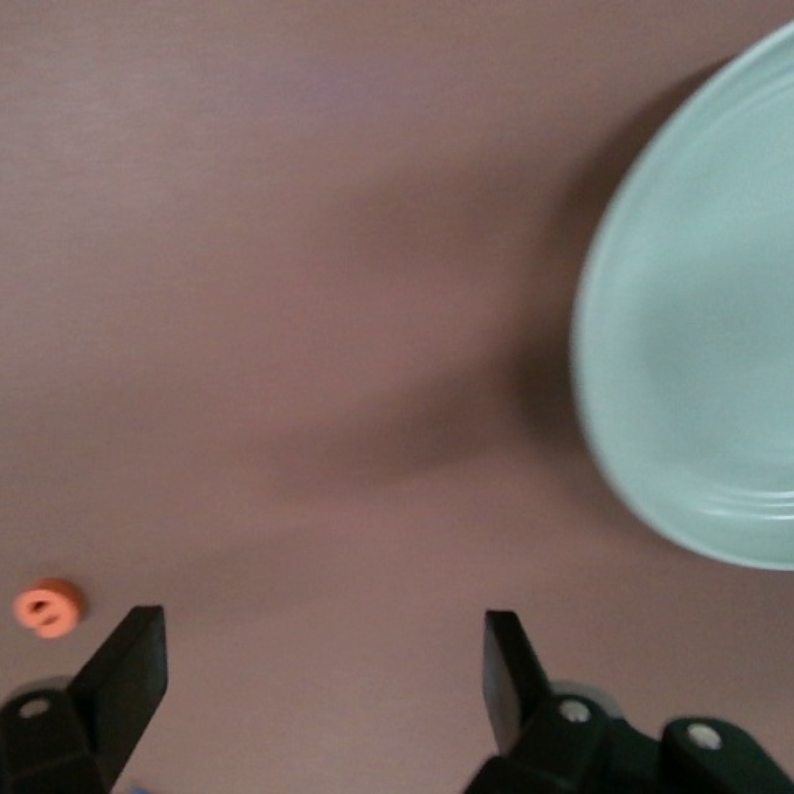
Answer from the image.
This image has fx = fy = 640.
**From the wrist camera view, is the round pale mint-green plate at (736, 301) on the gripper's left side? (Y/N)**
N.

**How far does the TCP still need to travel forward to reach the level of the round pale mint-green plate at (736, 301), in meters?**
0.075

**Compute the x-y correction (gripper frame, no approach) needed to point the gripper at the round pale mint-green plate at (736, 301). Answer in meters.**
right by 0.143; up by 0.087

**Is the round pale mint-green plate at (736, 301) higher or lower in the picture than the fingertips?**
Higher.

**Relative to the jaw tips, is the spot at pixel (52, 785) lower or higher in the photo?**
Lower.

